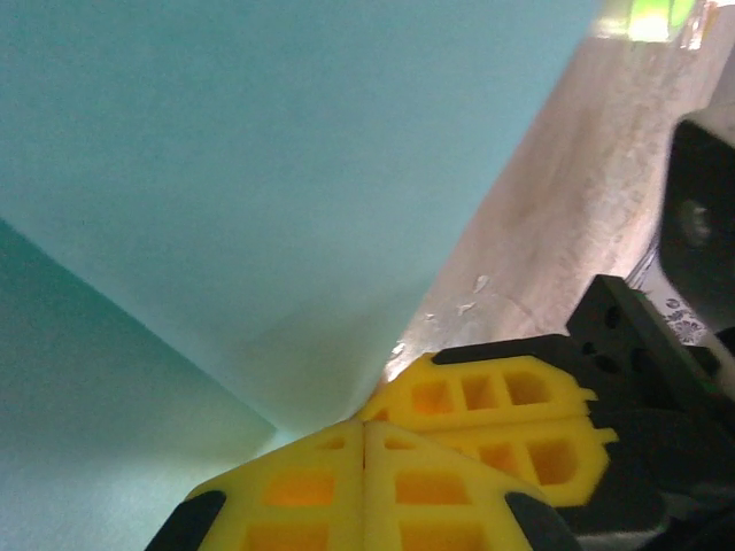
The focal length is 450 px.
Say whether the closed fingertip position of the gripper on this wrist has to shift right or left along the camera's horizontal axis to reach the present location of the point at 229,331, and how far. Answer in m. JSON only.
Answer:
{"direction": "left", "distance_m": 0.023}

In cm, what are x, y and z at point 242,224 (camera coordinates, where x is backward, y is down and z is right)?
(-7.0, -0.8, -1.8)

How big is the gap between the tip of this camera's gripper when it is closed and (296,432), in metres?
0.019

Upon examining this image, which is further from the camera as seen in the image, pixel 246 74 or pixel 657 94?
pixel 657 94

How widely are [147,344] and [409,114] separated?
0.063m

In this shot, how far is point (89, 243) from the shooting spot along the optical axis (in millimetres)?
54

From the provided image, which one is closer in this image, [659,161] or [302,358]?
[302,358]

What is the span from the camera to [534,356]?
0.119 meters

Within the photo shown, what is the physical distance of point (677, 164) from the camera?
9.0 centimetres

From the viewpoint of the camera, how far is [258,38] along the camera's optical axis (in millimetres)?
59

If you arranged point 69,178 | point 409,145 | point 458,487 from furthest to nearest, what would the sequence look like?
point 409,145 > point 458,487 > point 69,178

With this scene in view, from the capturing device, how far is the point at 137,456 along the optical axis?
7.2cm

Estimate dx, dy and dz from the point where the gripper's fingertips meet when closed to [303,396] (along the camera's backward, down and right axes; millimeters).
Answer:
(-7, -8, -13)

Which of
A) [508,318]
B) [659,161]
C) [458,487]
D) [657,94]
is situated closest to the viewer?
[458,487]

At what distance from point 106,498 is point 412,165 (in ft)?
0.272

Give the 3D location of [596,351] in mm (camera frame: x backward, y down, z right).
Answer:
(-133, 21, 70)

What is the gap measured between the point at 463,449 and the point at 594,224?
0.656 feet

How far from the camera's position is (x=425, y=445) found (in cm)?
7.9

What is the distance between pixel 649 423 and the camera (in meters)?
0.098

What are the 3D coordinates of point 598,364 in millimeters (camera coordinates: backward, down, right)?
(-120, 23, 64)

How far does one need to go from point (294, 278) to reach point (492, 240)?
0.283ft

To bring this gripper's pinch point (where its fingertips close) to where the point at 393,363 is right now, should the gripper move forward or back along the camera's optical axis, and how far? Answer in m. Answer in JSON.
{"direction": "forward", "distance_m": 0.035}

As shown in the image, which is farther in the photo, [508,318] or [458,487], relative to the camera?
[508,318]

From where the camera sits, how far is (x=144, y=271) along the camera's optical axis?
60 mm

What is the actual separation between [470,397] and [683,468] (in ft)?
0.153

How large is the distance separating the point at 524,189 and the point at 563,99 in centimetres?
3.2

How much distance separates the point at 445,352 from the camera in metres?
0.125
